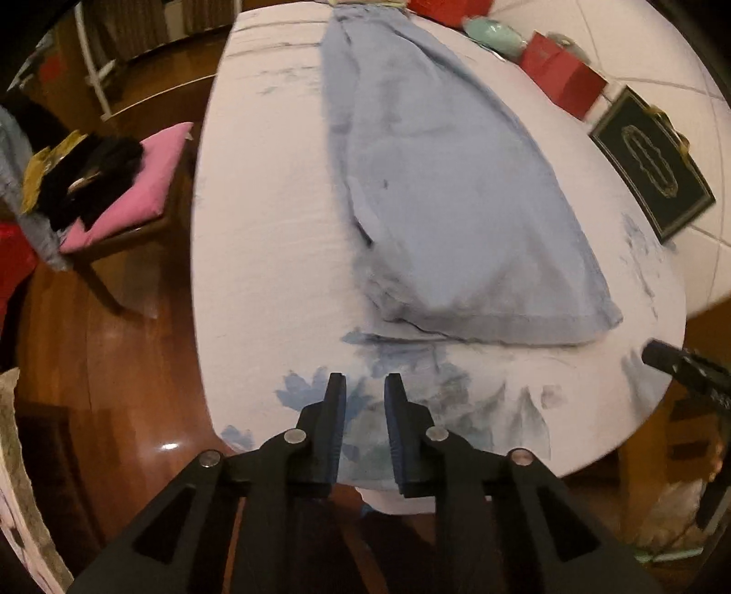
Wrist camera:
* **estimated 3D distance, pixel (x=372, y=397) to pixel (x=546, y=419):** 11.3 centimeters.
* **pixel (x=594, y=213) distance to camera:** 23.6 centimeters.
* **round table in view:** Yep.
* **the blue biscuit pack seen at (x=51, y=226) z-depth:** Not visible.
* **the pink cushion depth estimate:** 47.0 centimeters.
